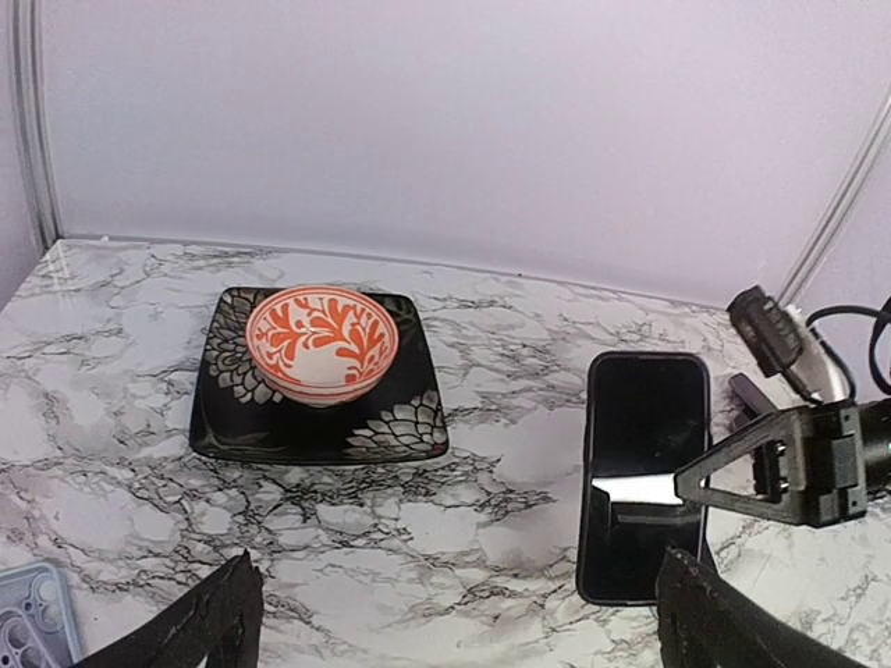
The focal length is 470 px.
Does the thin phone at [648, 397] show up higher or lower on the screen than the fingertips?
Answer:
The thin phone at [648, 397] is higher in the picture.
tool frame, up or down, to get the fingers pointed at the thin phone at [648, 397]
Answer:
In the gripper frame, pointing straight at the thin phone at [648, 397] requires the gripper to move down.
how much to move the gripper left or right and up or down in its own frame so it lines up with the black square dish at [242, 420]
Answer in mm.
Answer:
To line the gripper up with the black square dish at [242, 420] in its own frame, it should move 160 mm to the left and 102 mm down.
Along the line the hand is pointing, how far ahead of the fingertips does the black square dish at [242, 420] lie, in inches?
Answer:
Approx. 8.2 in.
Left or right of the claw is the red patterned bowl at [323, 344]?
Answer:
left
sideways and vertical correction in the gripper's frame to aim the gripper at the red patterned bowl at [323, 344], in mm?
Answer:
Move 111 mm to the left and 74 mm down.
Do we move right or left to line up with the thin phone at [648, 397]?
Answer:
Going by the photo, right.
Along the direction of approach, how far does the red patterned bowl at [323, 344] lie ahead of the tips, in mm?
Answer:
About 286 mm, forward only.
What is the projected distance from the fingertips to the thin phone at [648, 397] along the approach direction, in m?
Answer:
Estimated 0.159 m.
